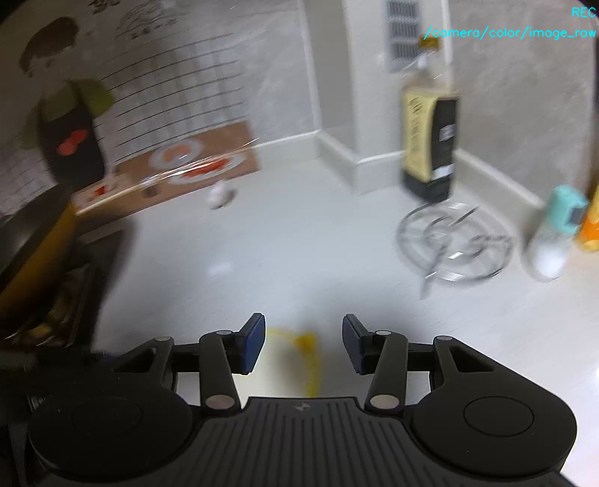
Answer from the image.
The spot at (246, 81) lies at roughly 0.473 metres from the camera.
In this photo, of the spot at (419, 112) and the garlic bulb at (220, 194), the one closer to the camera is the spot at (419, 112).
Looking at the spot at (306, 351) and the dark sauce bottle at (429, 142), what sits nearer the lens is the spot at (306, 351).
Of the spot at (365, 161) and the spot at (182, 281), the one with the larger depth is the spot at (365, 161).
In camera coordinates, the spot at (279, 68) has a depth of 0.472 metres.
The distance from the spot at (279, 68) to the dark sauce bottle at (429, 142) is 0.336 metres.
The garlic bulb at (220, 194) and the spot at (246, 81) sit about 0.241 metres from each other.
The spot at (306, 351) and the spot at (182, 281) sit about 0.202 metres from each other.
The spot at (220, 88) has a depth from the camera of 0.466 metres.
